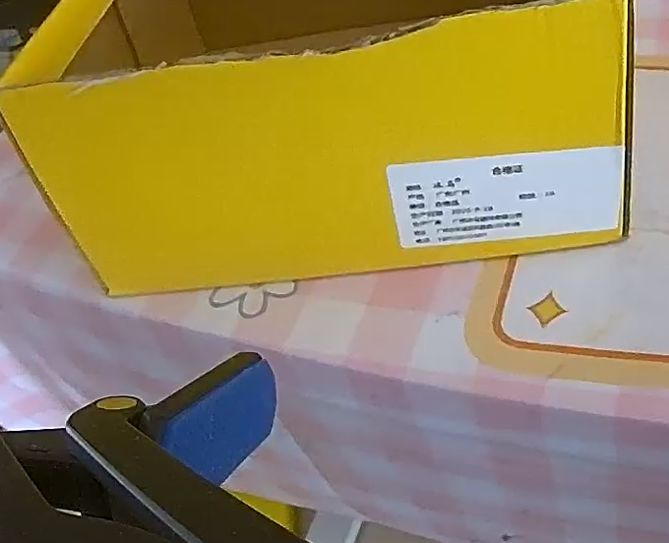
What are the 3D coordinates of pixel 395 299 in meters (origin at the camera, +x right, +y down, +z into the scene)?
(0.025, 0.011, 0.299)

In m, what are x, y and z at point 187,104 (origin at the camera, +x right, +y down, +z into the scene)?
(-0.053, -0.057, 0.252)

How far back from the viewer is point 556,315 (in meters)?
0.273

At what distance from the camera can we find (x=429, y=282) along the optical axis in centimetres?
30.1

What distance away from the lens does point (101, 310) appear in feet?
1.137

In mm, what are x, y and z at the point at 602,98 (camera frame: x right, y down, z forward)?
(91, -59, 234)

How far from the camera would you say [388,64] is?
23.3 centimetres

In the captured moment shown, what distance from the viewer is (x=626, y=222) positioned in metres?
0.278

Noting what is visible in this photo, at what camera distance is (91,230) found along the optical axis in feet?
1.003

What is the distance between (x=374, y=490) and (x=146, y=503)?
11.97 inches

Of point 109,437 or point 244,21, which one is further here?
point 244,21

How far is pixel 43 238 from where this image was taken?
388 mm

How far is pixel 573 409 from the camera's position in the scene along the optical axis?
0.246 m

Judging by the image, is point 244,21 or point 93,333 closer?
point 93,333

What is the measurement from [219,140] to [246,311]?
8.2 cm

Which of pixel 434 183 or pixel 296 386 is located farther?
pixel 296 386

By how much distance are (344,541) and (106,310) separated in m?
0.729

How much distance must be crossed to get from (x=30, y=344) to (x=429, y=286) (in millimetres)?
284

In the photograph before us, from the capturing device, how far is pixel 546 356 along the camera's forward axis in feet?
0.861

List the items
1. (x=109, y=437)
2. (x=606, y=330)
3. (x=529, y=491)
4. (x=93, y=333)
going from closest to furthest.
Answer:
1. (x=109, y=437)
2. (x=606, y=330)
3. (x=529, y=491)
4. (x=93, y=333)

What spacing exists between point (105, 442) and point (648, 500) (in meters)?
0.244

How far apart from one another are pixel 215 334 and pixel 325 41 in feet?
0.741

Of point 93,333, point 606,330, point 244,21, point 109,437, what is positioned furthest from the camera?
point 244,21
